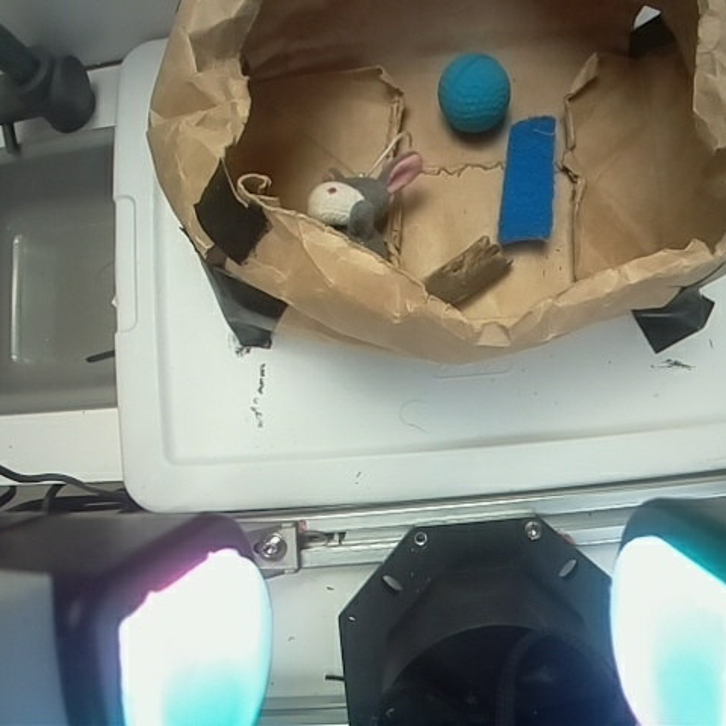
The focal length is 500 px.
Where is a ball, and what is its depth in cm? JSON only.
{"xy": [475, 93], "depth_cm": 26.4}
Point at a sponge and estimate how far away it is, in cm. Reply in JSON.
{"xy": [530, 179], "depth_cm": 27.1}
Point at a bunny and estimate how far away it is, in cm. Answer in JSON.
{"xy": [356, 198], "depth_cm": 24.3}
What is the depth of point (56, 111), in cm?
30.0
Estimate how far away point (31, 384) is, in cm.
35.9
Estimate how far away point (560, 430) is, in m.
0.28
